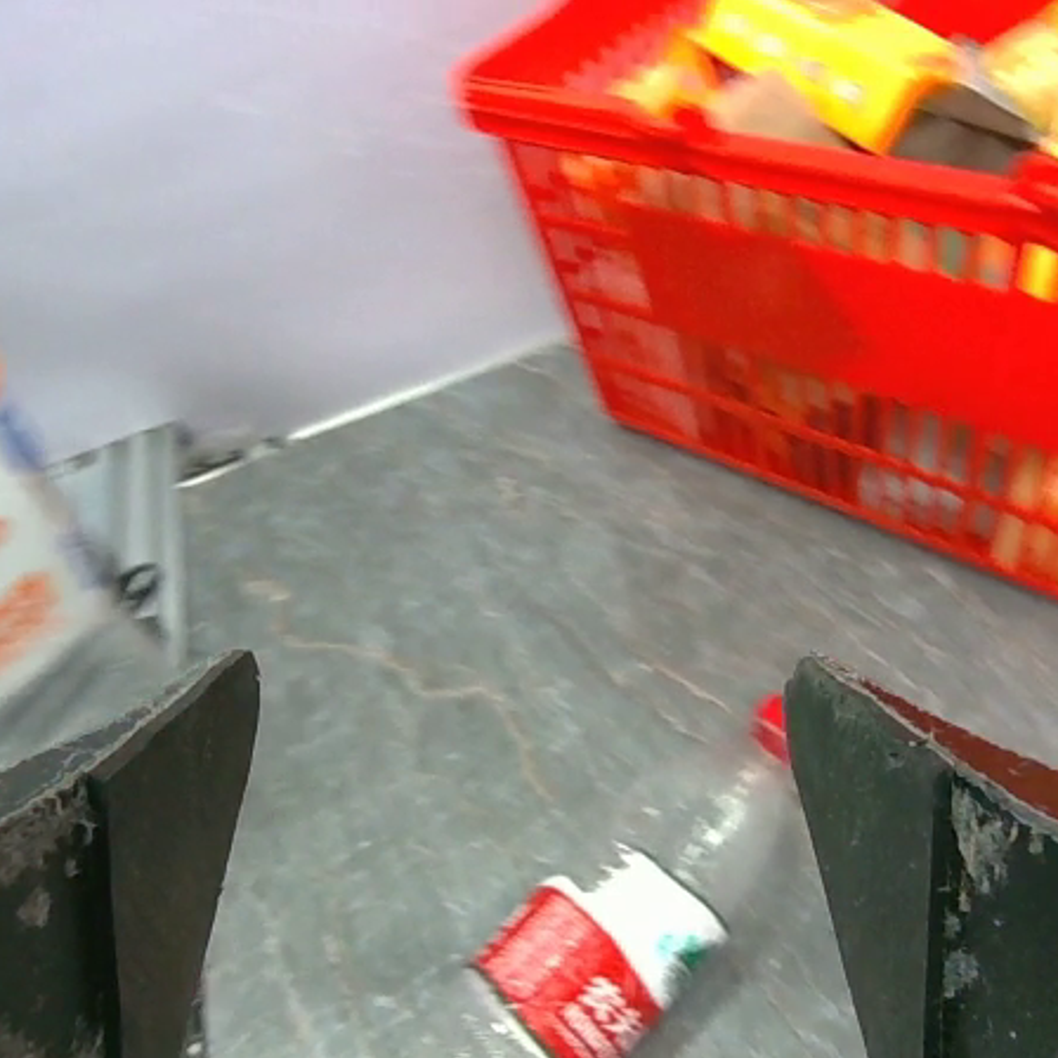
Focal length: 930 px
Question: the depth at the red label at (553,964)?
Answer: 353 mm.

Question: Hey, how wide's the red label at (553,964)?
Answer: 44 mm.

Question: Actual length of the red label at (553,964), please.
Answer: 68 mm.

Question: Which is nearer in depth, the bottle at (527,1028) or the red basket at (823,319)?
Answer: The bottle.

